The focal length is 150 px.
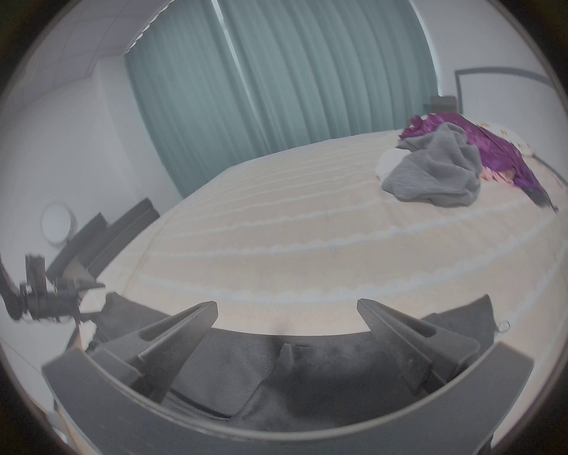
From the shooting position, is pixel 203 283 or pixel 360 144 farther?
pixel 360 144

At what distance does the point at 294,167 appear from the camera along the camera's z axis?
0.56 m

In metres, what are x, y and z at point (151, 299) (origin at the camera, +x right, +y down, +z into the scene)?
(-0.242, 0.129, 0.209)

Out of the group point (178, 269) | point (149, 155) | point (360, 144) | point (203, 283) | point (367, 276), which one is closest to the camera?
point (367, 276)

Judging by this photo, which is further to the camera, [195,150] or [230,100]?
[195,150]

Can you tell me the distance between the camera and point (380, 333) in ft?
0.20

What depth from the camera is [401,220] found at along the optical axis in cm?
18.5

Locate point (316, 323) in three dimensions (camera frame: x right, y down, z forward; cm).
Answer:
(3.0, 8.7, 12.5)

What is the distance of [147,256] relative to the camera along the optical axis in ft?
1.15

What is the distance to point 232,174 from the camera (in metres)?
0.89

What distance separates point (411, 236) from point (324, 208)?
0.490 feet

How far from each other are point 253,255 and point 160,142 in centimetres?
238.7

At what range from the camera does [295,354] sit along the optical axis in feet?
0.34

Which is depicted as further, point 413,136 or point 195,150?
point 195,150

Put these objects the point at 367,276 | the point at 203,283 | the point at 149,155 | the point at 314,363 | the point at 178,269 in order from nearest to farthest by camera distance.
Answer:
the point at 314,363
the point at 367,276
the point at 203,283
the point at 178,269
the point at 149,155

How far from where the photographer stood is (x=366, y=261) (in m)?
0.16

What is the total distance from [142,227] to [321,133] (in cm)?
228.5

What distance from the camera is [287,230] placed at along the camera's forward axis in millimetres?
255

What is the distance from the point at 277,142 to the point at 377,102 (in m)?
0.97

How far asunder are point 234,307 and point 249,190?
390mm

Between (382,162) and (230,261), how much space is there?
1.199 feet

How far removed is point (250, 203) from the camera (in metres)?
0.40

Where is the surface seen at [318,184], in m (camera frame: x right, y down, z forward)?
(0.084, -0.105, 0.363)
